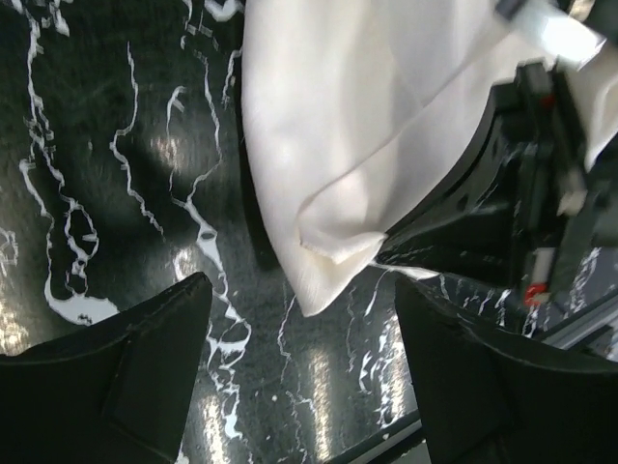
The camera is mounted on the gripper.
Euclidean distance to the cloth at column 365, row 92 from fingertips = 128 millimetres
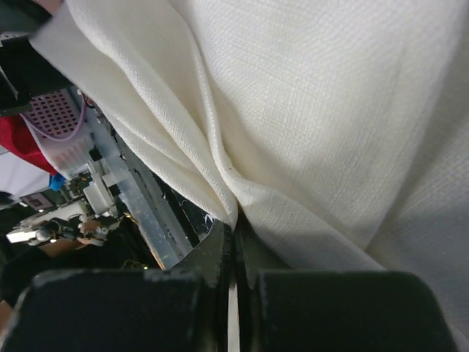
Euclidean distance to the cloth at column 310, row 114 from fingertips = 87 millimetres
